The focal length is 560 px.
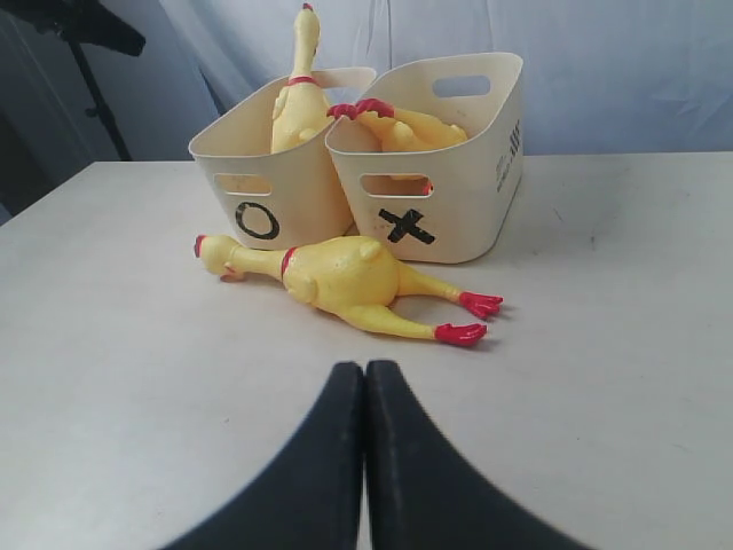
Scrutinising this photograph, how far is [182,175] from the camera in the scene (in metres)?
0.988

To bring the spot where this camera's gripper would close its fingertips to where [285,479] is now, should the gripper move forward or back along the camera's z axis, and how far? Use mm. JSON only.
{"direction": "back", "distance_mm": 46}

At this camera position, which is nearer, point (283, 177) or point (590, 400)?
point (590, 400)

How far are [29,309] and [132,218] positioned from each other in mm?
213

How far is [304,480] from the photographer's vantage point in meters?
0.074

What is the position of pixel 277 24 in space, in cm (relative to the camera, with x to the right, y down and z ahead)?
(-15.3, -39.7, 99.6)

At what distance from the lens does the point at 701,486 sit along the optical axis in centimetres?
36.5

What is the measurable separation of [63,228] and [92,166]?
0.252 m

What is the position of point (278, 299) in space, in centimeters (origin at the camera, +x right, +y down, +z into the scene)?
(-9.7, 5.4, 63.3)

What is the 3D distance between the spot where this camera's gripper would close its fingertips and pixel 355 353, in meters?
0.421

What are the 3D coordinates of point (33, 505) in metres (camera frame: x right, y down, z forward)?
(-0.280, 0.216, 0.482)

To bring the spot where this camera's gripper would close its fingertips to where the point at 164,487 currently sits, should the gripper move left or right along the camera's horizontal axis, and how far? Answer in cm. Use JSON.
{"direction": "left", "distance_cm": 16.3}

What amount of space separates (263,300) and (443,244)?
0.212m

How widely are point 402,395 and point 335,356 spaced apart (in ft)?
1.468

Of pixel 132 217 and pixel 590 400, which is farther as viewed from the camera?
pixel 132 217

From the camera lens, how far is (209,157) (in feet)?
2.021

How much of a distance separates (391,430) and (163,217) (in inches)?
33.63

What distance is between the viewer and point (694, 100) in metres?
0.755

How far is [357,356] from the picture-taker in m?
0.531

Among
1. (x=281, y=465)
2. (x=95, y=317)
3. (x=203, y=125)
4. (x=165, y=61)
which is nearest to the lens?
(x=281, y=465)

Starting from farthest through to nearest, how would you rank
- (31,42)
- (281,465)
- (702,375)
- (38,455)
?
(31,42) > (38,455) > (702,375) > (281,465)

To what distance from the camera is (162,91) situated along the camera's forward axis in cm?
134.6

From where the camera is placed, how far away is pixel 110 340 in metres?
0.647

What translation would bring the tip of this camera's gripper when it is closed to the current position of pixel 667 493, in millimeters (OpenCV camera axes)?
(195, 124, 247)

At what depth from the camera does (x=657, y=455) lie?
0.388 metres

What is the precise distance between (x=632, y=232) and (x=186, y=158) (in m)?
1.164
